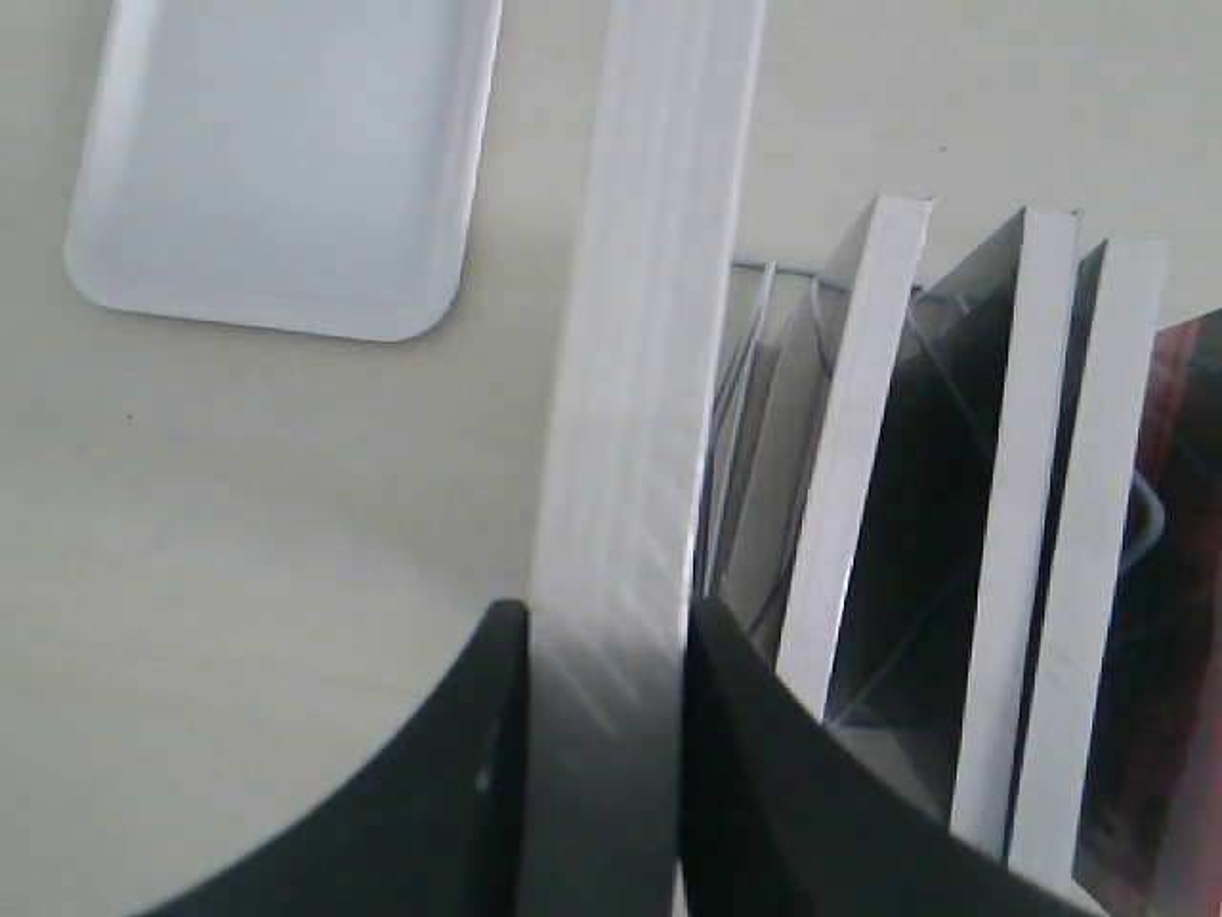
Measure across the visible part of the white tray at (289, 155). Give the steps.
True size ≈ 19.9 cm
Opposite edges: (89, 129), (476, 176)
Size in pixels = √((476 − 89)² + (176 − 129)²) = 390 px
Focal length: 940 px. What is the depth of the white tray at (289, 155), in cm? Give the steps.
Distance from the camera = focal length × true size / size in pixels = 940 × 19.9 / 390 = 48.0 cm
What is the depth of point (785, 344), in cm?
40.9
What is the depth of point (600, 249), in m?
0.101
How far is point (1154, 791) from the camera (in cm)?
21.4
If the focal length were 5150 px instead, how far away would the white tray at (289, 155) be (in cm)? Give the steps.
Distance from the camera = focal length × true size / size in pixels = 5150 × 19.9 / 390 = 262.8 cm
